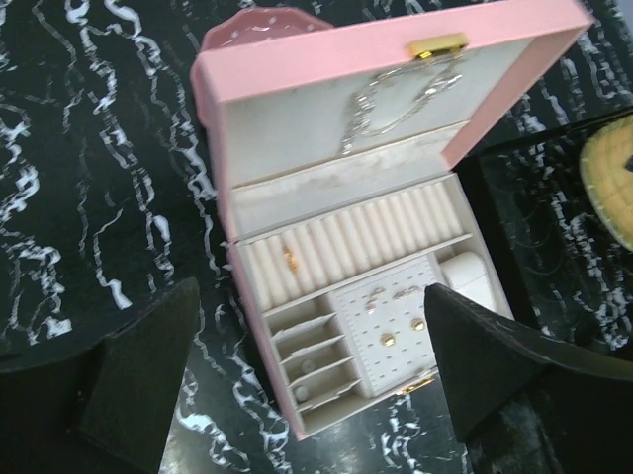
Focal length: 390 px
The nearer to the camera, of the case at column 298, row 80 and pixel column 244, row 132, is the case at column 298, row 80.
By my estimate, pixel column 355, row 297 is 34.0 cm from the camera.
The camera is separated from pixel column 600, row 47 by 58.6 cm.
The straight-line distance between pixel column 355, row 297 and the case at column 298, row 80 is 21.2 cm.
The scene depth at pixel column 199, row 215 is 39.0 cm.
When pixel column 380, row 321 and pixel column 389, row 435 are compared by camera distance, the farther is pixel column 389, row 435.
The depth of pixel column 440, row 224 is 38.4 cm.
